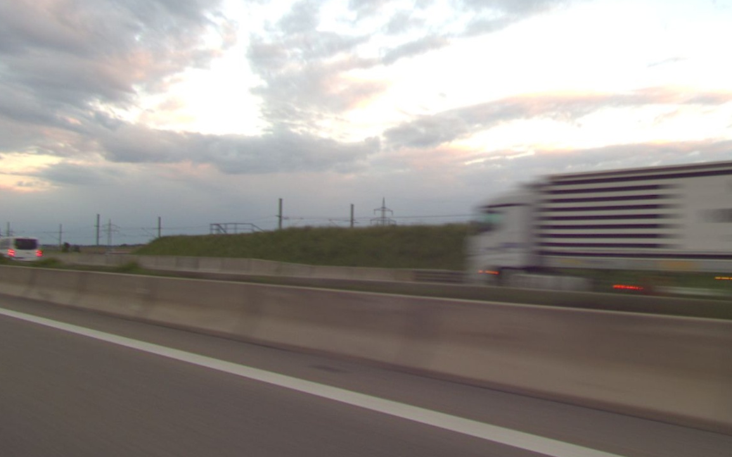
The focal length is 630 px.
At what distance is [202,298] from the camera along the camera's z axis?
1076 cm

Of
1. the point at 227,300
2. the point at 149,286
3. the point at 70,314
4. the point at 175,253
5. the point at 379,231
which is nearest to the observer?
the point at 227,300

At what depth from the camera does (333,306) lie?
325 inches

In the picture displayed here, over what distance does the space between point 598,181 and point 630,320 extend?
13.5 meters

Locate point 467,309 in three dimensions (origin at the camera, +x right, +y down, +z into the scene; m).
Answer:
(1.08, 0.83, 6.61)

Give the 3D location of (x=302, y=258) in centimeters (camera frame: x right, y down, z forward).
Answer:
(-441, 210, 4613)

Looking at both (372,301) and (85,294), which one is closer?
(372,301)

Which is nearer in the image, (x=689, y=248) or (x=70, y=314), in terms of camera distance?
(x=70, y=314)

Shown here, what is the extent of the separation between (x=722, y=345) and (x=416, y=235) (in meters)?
36.1

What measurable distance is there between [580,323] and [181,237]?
63466 millimetres

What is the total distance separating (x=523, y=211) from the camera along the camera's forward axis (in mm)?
20140

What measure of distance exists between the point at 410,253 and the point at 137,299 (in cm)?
2704

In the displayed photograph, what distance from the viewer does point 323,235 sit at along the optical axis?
4817cm

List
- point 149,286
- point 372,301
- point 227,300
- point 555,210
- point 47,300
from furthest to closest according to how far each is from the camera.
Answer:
point 555,210, point 47,300, point 149,286, point 227,300, point 372,301

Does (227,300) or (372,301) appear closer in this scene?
(372,301)

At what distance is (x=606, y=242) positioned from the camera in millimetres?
20154

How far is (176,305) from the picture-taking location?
11400mm

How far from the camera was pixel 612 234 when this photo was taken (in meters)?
17.9

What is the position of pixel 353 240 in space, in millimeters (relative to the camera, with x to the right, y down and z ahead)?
(-752, 854, 44355)

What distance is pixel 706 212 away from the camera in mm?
15893

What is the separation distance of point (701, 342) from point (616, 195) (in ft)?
46.0

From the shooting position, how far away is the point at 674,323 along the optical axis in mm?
4949

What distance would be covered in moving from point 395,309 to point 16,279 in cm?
1497
